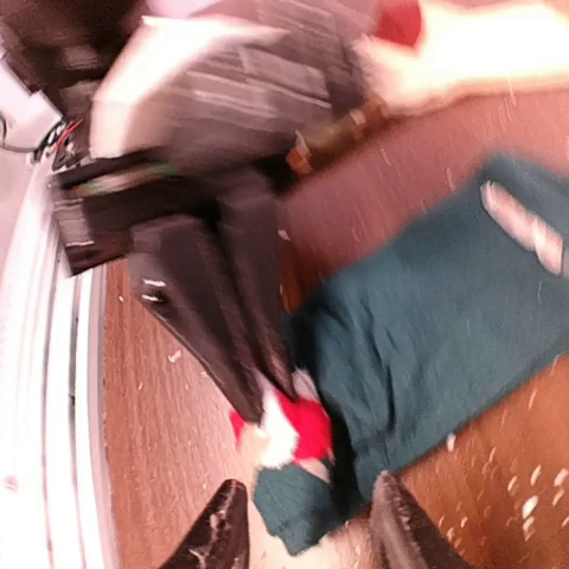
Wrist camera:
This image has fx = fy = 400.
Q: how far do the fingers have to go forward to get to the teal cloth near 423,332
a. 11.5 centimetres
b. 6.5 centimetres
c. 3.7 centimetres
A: b
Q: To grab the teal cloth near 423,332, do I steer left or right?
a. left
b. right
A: b
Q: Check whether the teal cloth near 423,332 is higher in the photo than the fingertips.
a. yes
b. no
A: a
